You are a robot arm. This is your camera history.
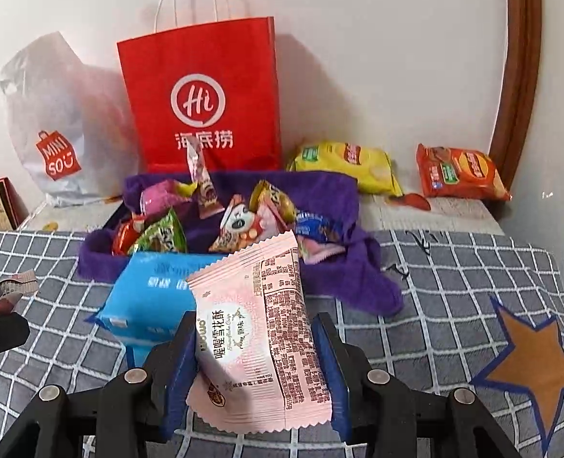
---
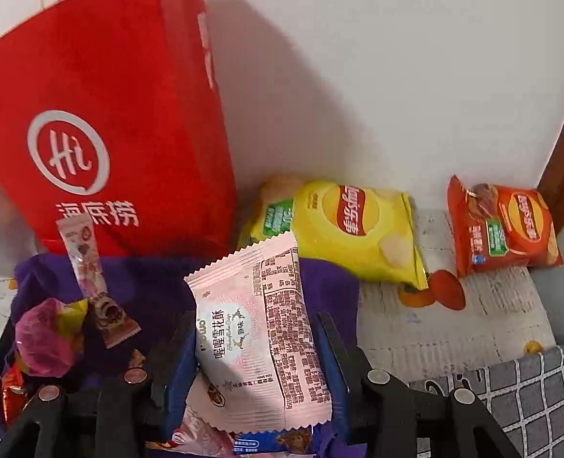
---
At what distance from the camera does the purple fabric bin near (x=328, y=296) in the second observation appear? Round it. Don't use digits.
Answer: Twenty-four centimetres
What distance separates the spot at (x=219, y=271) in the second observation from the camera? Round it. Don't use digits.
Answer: Twelve centimetres
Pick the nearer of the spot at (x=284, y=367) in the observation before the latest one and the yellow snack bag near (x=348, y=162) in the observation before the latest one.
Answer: The spot at (x=284, y=367) in the observation before the latest one
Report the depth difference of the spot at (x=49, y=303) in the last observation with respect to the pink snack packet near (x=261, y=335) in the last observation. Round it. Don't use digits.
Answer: Nine centimetres
